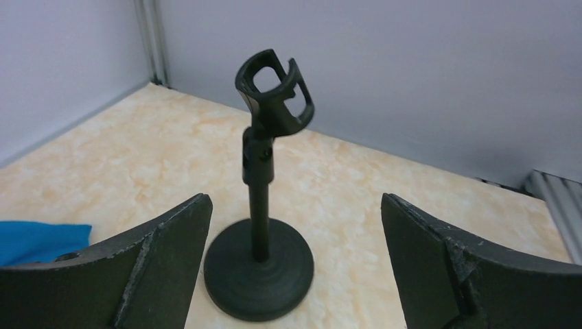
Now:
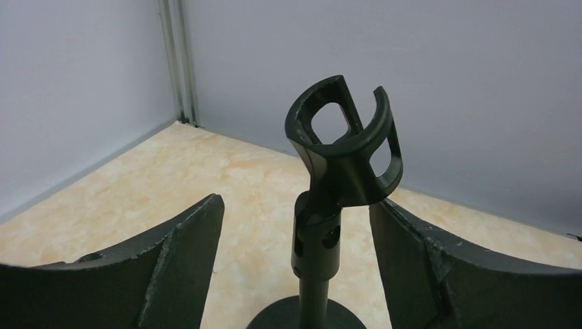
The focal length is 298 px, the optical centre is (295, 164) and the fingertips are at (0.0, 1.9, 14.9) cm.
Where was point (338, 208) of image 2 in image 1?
[270, 136]
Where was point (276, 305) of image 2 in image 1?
[236, 223]
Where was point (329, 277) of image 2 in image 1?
[267, 182]
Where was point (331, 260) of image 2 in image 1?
[267, 170]
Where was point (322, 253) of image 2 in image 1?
[260, 165]
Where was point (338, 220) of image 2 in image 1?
[269, 143]
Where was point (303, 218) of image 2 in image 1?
[247, 142]
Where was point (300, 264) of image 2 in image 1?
[244, 174]
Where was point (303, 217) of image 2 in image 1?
[247, 141]
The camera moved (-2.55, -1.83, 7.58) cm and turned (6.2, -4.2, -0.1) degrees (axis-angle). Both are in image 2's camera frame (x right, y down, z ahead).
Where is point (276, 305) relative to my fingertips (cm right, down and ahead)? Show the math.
Match in image 1: (236, 223)
Lens distortion: small
With the camera's turn undone = (236, 223) rotated by (-6.2, 4.2, 0.1) degrees = (257, 256)
Shift in y = 256 - 305 = -49 px
Pixels from centre = 256 - 164 = 92 px
Depth = (focal length * move down - pixels from centre * move ahead) / shift = (298 * (-1.83) - 92 * 7.58) / (-49) = (-545.34 - 697.36) / (-49) = -1242.7 / (-49) = 25.4 cm
Right of the camera = (x - centre x) * depth / focal length = (276 - 295) * 25.4 / 298 = -1.6 cm
Down from the camera = (y - centre y) * depth / focal length = (305 - 164) * 25.4 / 298 = 12.0 cm
From the fingertips = (right, down, depth) - fingertips = (-1.6, 12.0, 25.4) - (0.0, 1.9, 14.9) = (-1.6, 10.1, 10.5) cm
Between the fingers? no
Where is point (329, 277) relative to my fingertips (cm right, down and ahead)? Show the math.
Match in image 1: (267, 182)
Lens distortion: small
With the camera's turn undone = (267, 182) rotated by (-6.2, 4.2, 0.1) degrees = (289, 215)
Shift in y = 215 - 277 = -62 px
Pixels from centre = 215 - 164 = 51 px
Depth = (focal length * move down - pixels from centre * move ahead) / shift = (298 * (-1.83) - 51 * 7.58) / (-62) = (-545.34 - 386.58) / (-62) = -931.92 / (-62) = 15.0 cm
Right of the camera = (x - centre x) * depth / focal length = (329 - 295) * 15.0 / 298 = 1.7 cm
Down from the camera = (y - centre y) * depth / focal length = (277 - 164) * 15.0 / 298 = 5.7 cm
From the fingertips = (right, down, depth) - fingertips = (1.7, 5.7, 15.0) - (0.0, 1.9, 14.9) = (1.7, 3.8, 0.1) cm
Between the fingers? no
